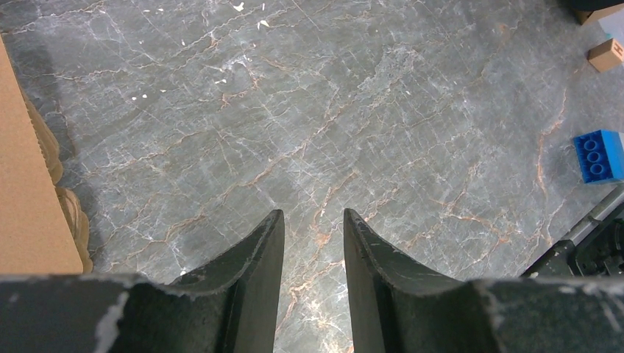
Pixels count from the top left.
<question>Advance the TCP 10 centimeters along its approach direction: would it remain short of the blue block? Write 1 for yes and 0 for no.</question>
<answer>1</answer>
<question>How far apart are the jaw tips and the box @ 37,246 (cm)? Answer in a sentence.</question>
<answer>The box @ 37,246 lies roughly 14.6 centimeters from the fingertips.</answer>
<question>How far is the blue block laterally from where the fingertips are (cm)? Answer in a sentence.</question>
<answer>The lateral move that lines the hand up with the blue block is 36.5 centimeters right.</answer>
